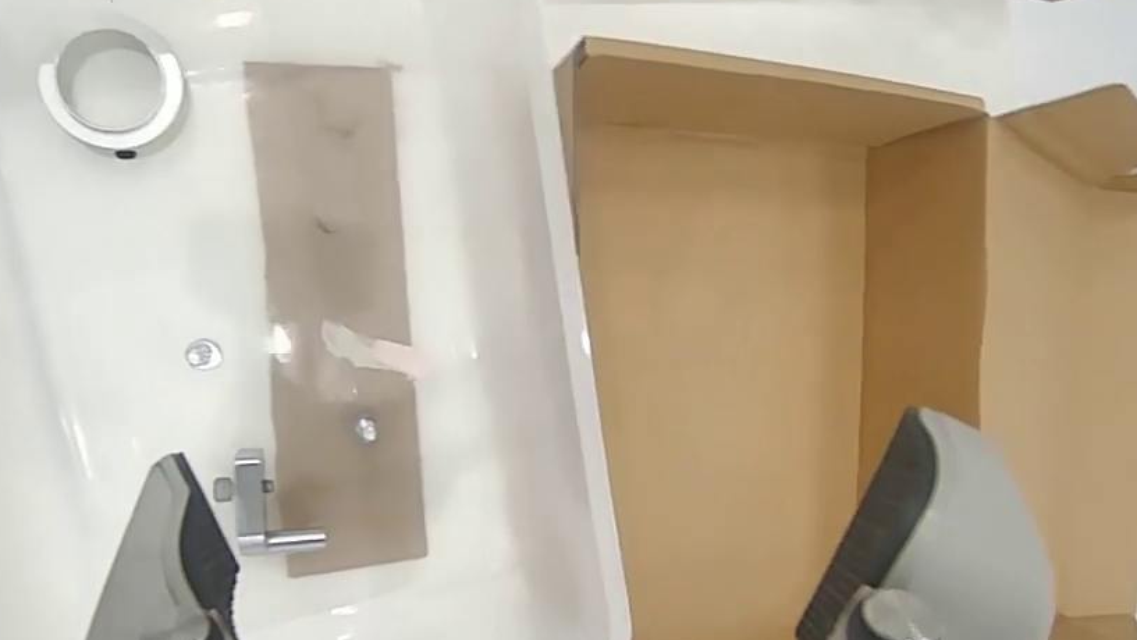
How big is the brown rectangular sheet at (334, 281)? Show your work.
True span ≈ 21.4 cm
Opposite edges: (321, 67), (353, 568)
Span in the image = √((353 - 321)² + (568 - 67)²) = 502 px
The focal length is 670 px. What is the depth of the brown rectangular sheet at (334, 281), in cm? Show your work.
Depth = focal length · true span / span in the image = 670 · 21.4 / 502 = 28.6 cm
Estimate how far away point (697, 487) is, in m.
0.349
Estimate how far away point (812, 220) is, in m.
0.354
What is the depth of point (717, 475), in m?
0.353
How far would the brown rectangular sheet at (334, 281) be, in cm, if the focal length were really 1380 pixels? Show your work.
Depth = focal length · true span / span in the image = 1380 · 21.4 / 502 = 58.8 cm
